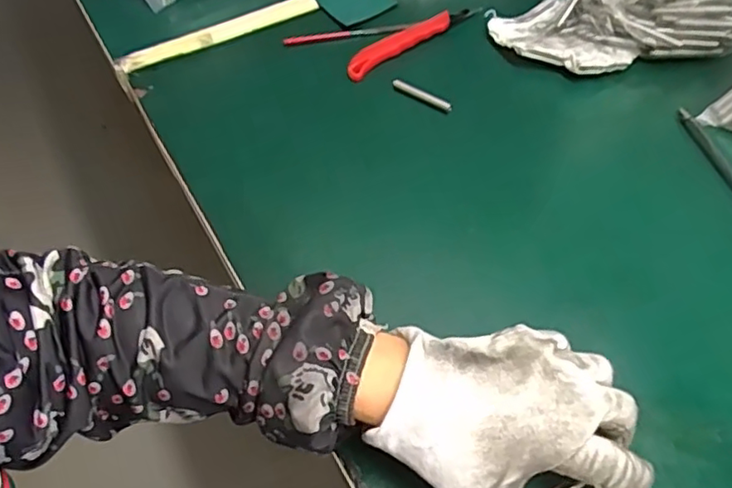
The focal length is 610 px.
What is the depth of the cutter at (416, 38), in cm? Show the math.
Edge pixels: (348, 78), (467, 9)
Real span parallel to the image plane: about 12.7 cm
Span in pixels = sqrt((467 - 348)^2 + (78 - 9)^2) = 138 px
Depth = focal length * real span / span in pixels = 610 * 12.7 / 138 = 56.1 cm
